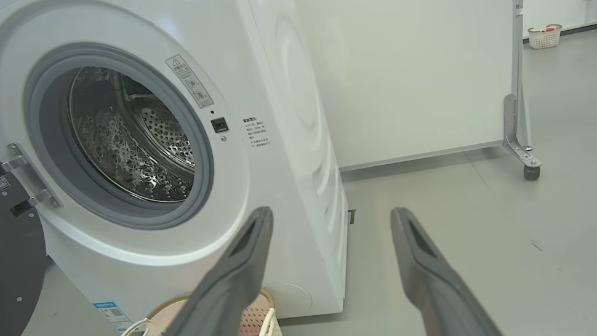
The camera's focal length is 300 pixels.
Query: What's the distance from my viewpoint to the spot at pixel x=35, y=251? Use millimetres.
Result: About 553 mm from the camera.
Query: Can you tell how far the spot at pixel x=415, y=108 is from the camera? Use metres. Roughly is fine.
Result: It's roughly 1.03 m from the lens.
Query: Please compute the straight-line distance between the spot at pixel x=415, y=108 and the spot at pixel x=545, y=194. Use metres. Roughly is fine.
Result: 0.48 m
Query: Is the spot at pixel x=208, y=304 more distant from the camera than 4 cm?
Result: Yes
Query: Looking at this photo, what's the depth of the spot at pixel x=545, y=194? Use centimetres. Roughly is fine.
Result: Looks like 81 cm.
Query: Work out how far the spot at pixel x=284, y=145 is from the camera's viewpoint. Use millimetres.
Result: Roughly 471 mm from the viewpoint.
